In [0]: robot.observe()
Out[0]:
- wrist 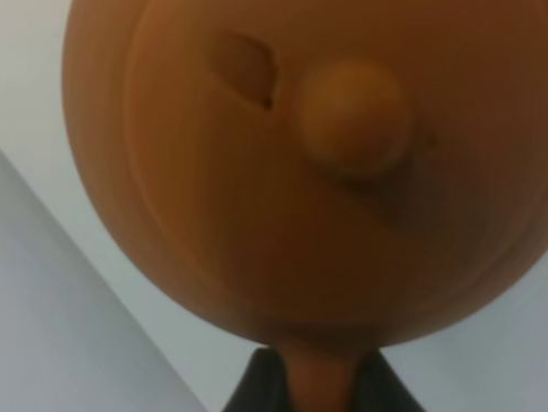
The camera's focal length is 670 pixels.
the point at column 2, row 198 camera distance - 328 millimetres
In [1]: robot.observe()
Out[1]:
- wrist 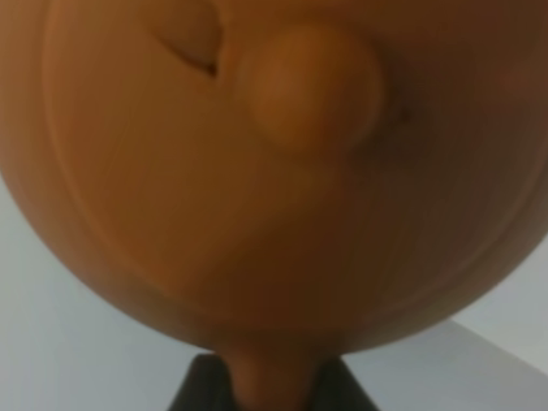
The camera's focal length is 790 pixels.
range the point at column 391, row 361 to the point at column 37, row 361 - 159 millimetres
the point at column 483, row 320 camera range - 323 millimetres
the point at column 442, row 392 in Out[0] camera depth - 246 millimetres
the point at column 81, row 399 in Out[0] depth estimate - 334 millimetres
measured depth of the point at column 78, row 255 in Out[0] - 321 millimetres
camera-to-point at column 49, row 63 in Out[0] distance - 280 millimetres
